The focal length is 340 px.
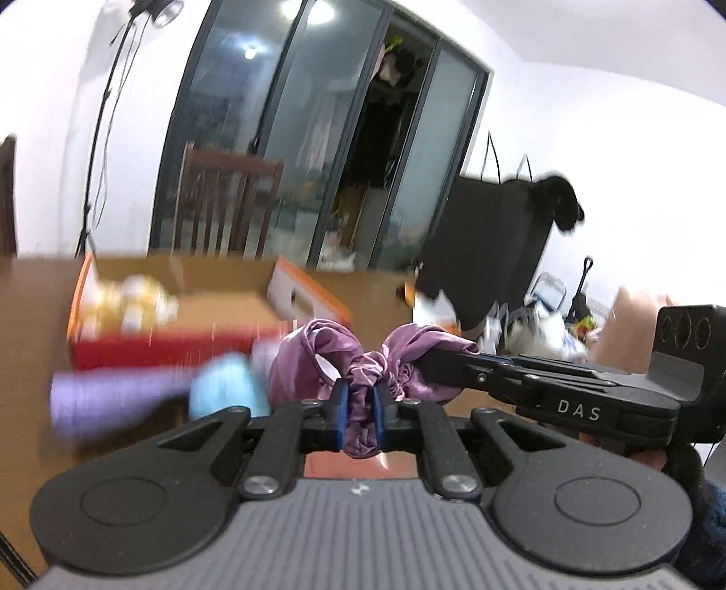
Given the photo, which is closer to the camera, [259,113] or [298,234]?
[259,113]

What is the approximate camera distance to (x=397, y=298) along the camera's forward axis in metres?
0.79

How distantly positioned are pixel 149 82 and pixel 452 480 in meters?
2.04

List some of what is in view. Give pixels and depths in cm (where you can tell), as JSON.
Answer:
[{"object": "open cardboard box", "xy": [150, 350], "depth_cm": 27.6}, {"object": "black bag", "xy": [490, 236], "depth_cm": 67.2}, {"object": "brown table", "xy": [32, 327]}, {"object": "purple satin cloth", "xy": [321, 350], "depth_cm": 14.6}]

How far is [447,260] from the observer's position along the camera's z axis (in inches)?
30.92

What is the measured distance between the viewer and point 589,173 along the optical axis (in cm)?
213.8

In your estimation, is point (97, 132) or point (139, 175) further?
point (139, 175)

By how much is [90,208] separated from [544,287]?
320.8 centimetres

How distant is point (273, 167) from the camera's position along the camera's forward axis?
121.1 centimetres

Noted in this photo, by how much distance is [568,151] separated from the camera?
88.96 inches

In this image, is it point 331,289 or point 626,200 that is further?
point 626,200

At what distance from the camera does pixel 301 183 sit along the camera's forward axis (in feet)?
7.21

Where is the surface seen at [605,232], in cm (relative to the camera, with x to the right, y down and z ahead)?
(187.7, -55.3, 208.5)

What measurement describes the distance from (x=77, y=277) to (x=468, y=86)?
310.2 cm

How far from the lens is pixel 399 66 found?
263.9 cm

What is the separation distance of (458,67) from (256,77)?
5.621 feet

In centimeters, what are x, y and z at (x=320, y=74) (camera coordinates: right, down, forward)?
(-27.2, -151.0, 185.7)

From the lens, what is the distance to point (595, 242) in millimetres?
2148
